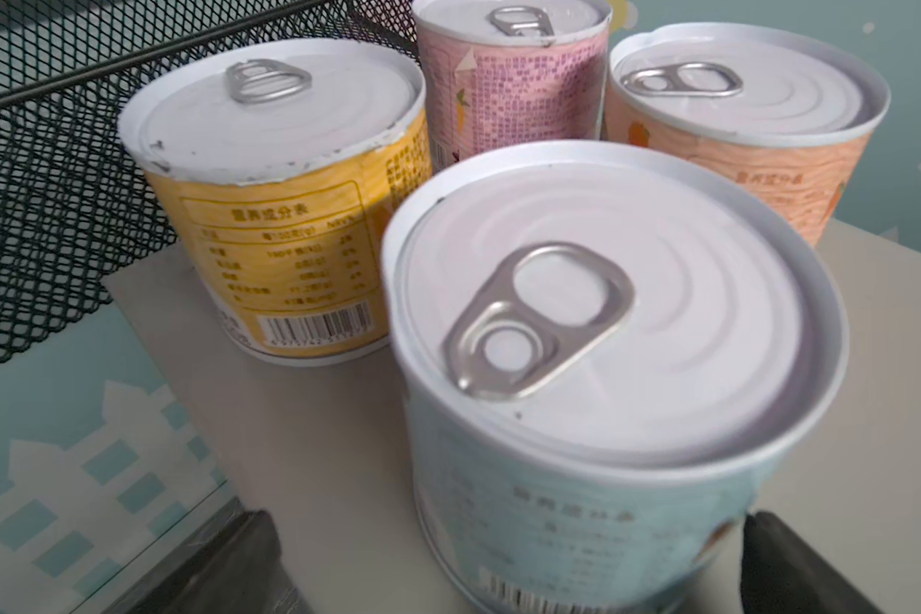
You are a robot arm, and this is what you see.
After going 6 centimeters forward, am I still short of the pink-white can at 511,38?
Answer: yes
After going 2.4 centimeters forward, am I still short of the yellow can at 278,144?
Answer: yes
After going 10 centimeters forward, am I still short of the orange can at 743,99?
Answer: no
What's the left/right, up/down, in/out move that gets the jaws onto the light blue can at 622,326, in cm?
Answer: 1.9 centimeters to the right, 4.7 centimeters up and 0.0 centimeters forward
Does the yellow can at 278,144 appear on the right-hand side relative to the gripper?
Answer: no
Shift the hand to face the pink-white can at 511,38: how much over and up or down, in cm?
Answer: 0.5 centimeters to the right and 7.8 centimeters up
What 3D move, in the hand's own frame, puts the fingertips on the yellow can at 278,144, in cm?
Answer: 5.0 centimeters to the left, 6.0 centimeters up and 5.1 centimeters forward
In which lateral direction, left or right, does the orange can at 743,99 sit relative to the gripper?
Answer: right
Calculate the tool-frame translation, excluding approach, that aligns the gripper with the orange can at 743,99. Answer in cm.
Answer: 6.7 centimeters to the right and 6.6 centimeters up
